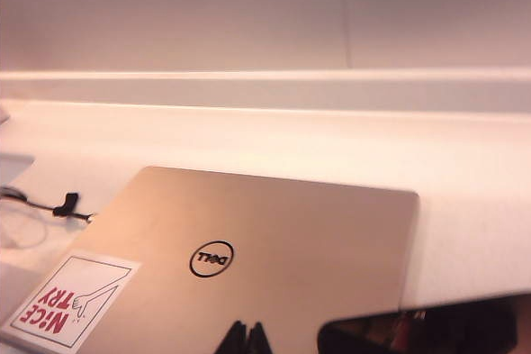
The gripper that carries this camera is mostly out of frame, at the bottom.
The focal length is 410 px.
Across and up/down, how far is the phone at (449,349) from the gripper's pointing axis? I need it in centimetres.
11.4 centimetres to the right, then 15.6 centimetres down
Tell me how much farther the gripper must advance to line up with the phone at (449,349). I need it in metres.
0.114 metres
